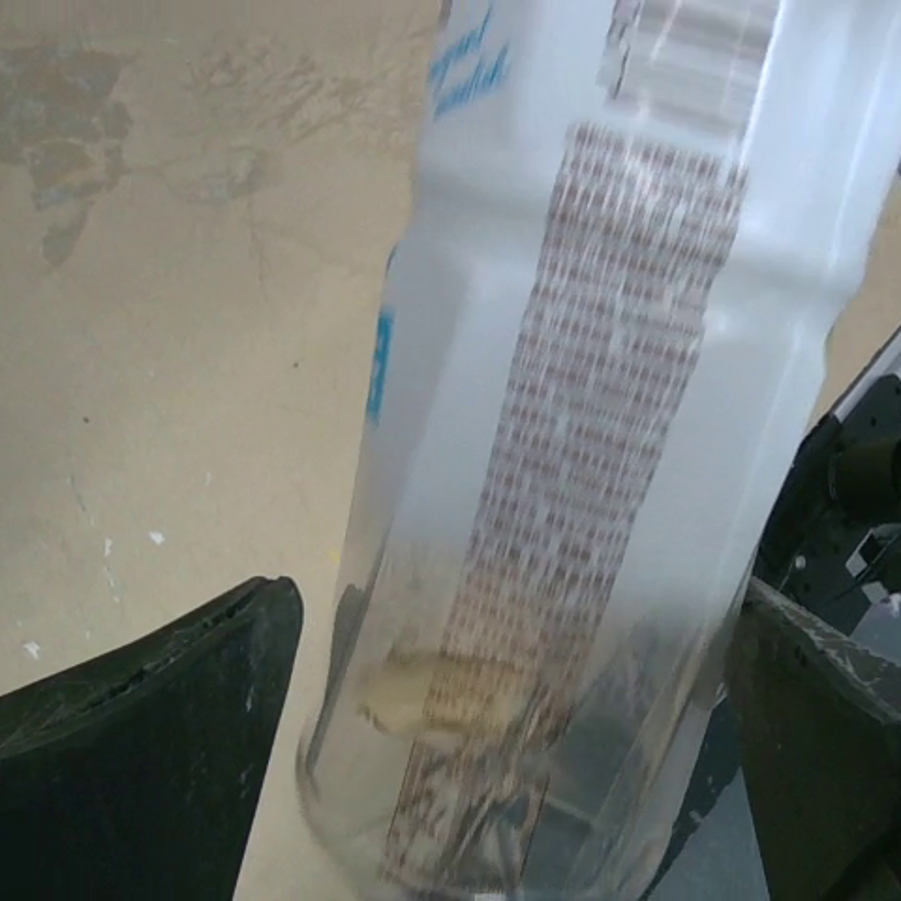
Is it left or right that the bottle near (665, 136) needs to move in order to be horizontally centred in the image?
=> left
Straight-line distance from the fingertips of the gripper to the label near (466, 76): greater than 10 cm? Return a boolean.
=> False
